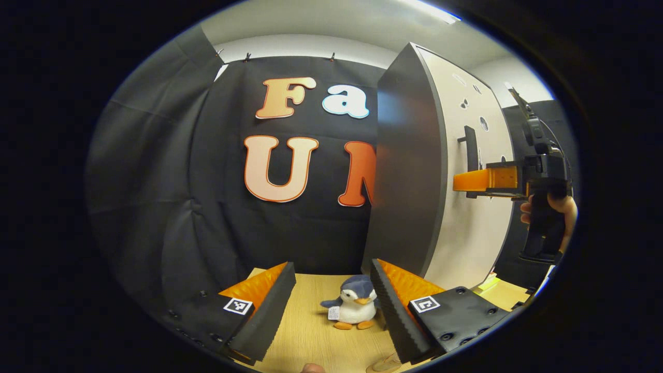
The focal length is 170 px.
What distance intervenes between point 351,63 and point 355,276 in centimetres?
116.1

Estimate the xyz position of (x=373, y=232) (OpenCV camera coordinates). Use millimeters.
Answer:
(148, 167, 529)

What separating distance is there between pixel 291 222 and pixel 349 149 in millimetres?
413

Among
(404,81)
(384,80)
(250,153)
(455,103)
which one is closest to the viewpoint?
(455,103)

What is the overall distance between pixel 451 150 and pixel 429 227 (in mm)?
165

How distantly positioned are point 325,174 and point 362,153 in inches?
7.36

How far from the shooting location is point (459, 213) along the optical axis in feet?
0.773

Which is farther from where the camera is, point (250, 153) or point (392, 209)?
point (250, 153)

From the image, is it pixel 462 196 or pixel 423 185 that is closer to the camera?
pixel 462 196

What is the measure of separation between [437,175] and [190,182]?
2.843 feet

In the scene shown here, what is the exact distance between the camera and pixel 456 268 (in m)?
0.245

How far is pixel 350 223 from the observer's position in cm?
67.4

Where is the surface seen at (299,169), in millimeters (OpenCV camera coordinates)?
(-122, -90, 655)

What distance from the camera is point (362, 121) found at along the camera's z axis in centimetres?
69.9

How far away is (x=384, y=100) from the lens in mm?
503

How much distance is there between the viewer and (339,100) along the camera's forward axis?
69.4cm

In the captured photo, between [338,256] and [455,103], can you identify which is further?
[338,256]

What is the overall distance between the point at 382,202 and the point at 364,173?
211mm

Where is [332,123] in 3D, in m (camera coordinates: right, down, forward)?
(0.013, -0.331, 0.681)

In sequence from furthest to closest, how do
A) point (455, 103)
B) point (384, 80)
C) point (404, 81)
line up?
point (384, 80), point (404, 81), point (455, 103)

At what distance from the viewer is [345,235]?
676 millimetres

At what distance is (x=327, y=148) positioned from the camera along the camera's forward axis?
2.185 ft

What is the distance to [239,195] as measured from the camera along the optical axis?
2.110 ft
